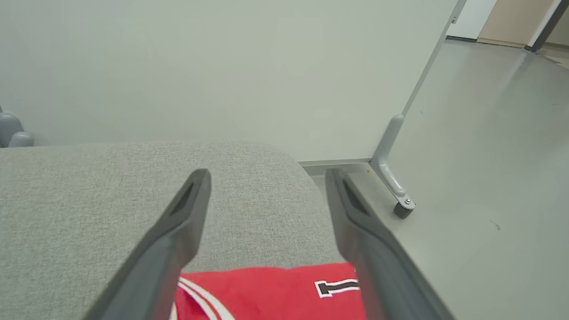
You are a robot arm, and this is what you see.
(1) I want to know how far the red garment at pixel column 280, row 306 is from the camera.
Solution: Around 19.7 cm
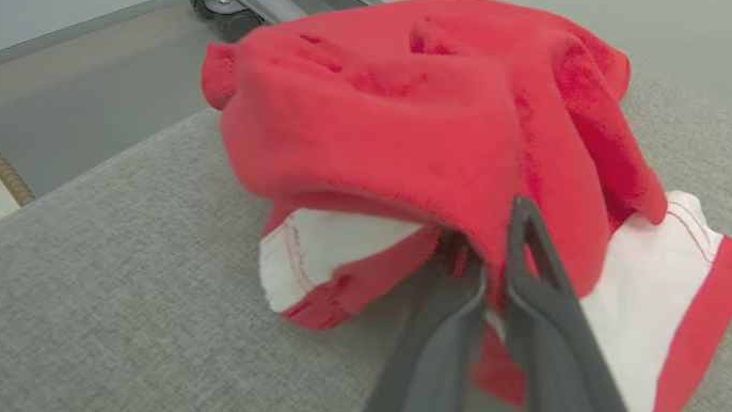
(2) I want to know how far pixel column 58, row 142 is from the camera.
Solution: Around 63.7 cm
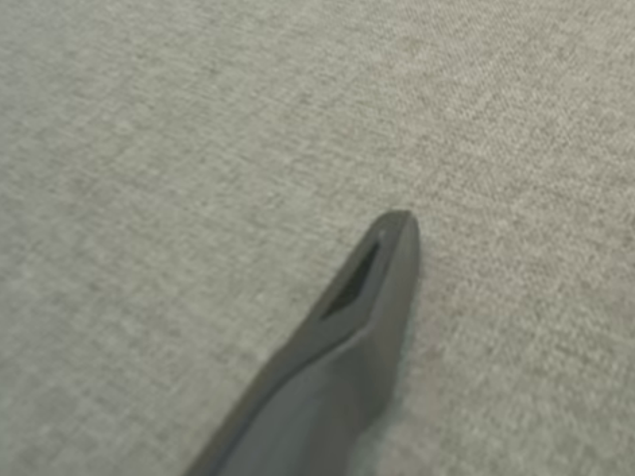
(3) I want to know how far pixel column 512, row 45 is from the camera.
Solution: Around 13.3 cm
